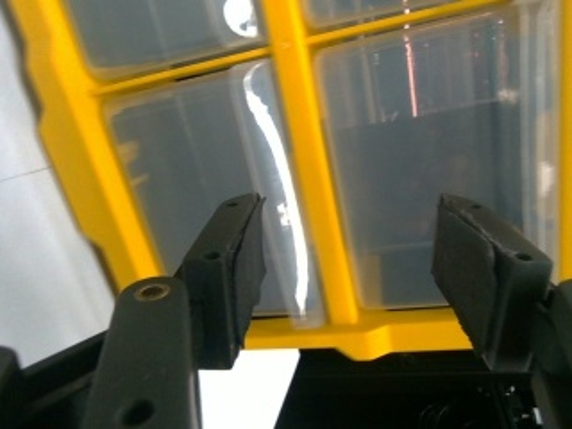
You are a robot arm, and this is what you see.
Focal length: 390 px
Depth-wise, the point at (100, 315) exceeds the point at (395, 281) by 26 mm.
Comparing how far the point at (213, 292) and the point at (376, 165) are from the camera, the farther is the point at (376, 165).
Along the camera's viewing axis, the point at (378, 174) is 153 mm out.
